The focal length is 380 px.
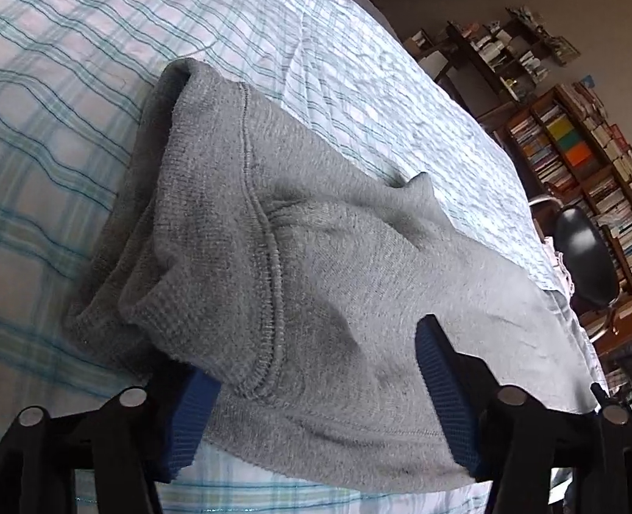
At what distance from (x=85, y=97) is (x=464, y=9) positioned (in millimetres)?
4404

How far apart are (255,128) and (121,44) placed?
0.365 feet

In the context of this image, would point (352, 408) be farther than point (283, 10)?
No

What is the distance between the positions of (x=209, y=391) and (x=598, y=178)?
8.649ft

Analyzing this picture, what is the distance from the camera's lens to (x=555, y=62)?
95.02 inches

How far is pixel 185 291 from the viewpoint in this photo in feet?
0.315

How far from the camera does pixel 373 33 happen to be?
2.060 ft

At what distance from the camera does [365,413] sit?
0.140 meters

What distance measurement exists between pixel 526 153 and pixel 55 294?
292.9 centimetres

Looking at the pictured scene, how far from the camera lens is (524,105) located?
244.0 cm

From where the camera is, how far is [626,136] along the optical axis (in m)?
1.846

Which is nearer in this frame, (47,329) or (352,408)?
(47,329)

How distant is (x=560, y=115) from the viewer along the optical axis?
7.330 feet

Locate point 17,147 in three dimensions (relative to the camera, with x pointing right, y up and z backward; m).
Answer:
(-0.111, 0.037, -0.102)

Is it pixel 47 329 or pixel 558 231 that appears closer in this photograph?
pixel 47 329

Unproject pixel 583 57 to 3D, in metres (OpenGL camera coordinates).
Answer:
(2.236, 1.604, -2.193)

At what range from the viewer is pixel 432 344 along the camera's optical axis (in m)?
0.103

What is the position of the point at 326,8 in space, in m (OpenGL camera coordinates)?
(0.017, 0.424, -0.543)

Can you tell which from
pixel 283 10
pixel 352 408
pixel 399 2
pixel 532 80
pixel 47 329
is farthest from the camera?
pixel 399 2

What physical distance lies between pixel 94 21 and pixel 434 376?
253 mm

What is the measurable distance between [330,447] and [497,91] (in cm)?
304.3

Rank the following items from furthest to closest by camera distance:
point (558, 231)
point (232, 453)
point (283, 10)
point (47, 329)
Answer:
point (558, 231) > point (283, 10) > point (232, 453) > point (47, 329)

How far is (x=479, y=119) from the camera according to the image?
2548 mm
